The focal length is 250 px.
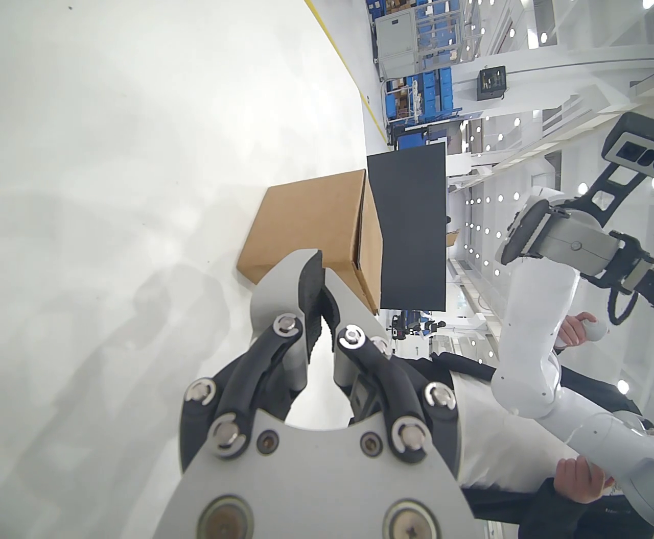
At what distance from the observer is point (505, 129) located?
5773 millimetres

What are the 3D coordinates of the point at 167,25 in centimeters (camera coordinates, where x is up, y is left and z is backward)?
(13.8, 8.4, -12.3)

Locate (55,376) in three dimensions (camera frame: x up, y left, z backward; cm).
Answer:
(-3.8, 9.5, -8.0)

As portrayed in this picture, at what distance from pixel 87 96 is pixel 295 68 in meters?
0.231

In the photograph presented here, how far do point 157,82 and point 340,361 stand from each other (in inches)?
6.41

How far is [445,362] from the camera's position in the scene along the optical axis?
749mm

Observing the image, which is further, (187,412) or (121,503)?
(121,503)

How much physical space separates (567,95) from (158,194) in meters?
7.963

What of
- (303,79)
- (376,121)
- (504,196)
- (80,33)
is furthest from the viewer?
(504,196)

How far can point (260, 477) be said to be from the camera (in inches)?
1.99

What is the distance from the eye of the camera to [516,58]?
4650mm

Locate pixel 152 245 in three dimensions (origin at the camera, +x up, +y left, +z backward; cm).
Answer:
(1.3, 8.2, -11.7)

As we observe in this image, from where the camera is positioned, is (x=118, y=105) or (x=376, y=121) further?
(x=376, y=121)

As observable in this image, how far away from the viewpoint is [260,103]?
20.1cm

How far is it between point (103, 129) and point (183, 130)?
0.045 metres

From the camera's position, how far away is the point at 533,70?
4647mm

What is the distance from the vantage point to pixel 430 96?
207.29 inches

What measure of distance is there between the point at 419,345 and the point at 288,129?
6.510 m

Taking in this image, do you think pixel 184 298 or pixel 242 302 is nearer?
pixel 184 298

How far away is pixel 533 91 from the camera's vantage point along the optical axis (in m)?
4.793

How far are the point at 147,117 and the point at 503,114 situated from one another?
7.695m

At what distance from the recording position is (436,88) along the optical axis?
16.995ft

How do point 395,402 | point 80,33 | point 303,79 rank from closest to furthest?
point 395,402
point 80,33
point 303,79
